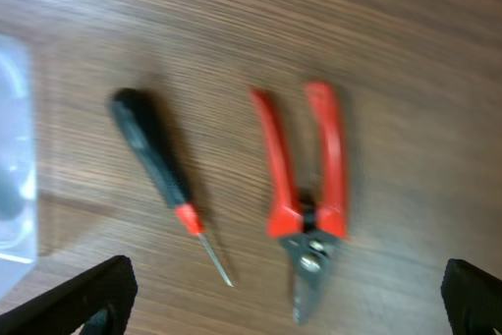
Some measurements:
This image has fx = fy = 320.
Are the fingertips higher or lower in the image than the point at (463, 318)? In the image, the fingertips appear higher than the point at (463, 318).
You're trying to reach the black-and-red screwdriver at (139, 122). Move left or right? My answer: left.
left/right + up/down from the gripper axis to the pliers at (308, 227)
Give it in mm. The gripper should go 12 millimetres right and 54 millimetres down.
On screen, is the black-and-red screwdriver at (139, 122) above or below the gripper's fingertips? In the photo, the black-and-red screwdriver at (139, 122) is above the gripper's fingertips.
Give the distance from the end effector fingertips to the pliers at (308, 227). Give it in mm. My estimate: 109 millimetres.
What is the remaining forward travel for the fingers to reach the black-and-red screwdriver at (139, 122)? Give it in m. That'd be 0.098 metres.
